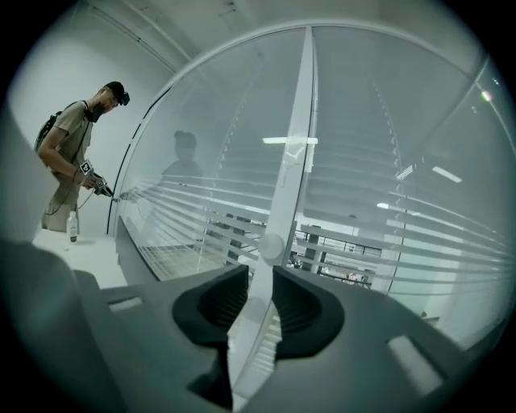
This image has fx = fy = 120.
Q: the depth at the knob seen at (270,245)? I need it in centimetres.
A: Close to 14.8 cm.
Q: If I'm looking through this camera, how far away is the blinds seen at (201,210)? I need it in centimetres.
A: Roughly 25.3 cm from the viewpoint.
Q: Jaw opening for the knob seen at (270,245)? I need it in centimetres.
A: Just about 3.0 cm.
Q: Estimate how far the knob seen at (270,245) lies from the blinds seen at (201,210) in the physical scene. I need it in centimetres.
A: About 17.9 cm, straight-line.
